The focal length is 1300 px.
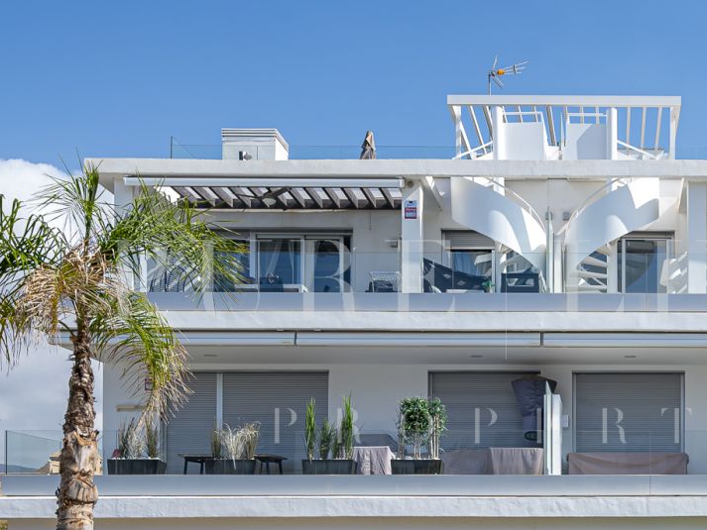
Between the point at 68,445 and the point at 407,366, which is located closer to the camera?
the point at 68,445

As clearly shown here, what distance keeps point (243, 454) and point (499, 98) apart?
25.5 ft

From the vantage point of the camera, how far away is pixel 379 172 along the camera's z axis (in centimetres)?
2221

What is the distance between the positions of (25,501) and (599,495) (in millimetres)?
8899

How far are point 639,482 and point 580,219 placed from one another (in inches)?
179

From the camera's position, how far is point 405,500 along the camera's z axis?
20.3 m

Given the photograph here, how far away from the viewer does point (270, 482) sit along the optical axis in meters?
20.9

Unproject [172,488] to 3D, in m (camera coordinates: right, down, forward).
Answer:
(-2.80, 3.54, 21.04)

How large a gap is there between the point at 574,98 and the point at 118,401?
968 centimetres

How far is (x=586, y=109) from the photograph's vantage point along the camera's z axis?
24.7 metres

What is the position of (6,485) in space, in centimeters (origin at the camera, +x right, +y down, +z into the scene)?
(-530, 346, 2119)

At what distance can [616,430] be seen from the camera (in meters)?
21.0

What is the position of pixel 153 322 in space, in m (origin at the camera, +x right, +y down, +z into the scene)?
(-1.61, 0.48, 11.11)

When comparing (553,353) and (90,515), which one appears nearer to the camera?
(90,515)

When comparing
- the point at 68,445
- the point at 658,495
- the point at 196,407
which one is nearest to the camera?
the point at 68,445

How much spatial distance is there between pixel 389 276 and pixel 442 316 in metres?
1.20

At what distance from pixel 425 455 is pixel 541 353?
9.82ft

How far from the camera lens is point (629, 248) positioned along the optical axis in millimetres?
22878

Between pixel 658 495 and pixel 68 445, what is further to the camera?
pixel 658 495

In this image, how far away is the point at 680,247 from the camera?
2190cm

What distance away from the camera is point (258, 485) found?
2096cm

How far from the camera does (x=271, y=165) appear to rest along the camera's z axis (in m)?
22.5

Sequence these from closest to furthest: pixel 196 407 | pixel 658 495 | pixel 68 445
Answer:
pixel 68 445 → pixel 658 495 → pixel 196 407
